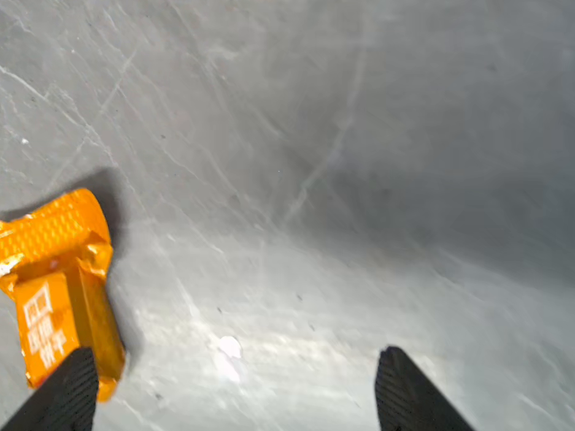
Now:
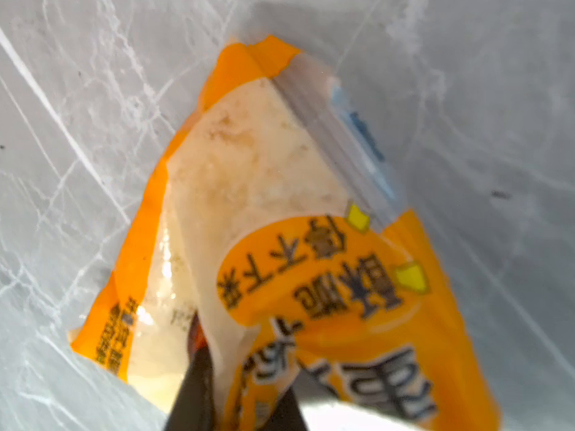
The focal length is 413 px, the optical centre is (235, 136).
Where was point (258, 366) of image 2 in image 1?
moved
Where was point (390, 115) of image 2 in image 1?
out of view
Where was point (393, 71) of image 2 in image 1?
out of view
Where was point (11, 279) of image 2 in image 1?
out of view
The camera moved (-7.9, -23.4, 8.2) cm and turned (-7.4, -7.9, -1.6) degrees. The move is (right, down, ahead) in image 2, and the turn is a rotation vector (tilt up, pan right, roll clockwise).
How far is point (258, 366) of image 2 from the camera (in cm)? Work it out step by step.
Match in image 1: it moved, so can't triangulate
Depth by eye ≈ 6.6 cm
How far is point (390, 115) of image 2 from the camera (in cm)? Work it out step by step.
Match in image 1: out of view, so can't triangulate
Depth by eye ≈ 8.9 cm
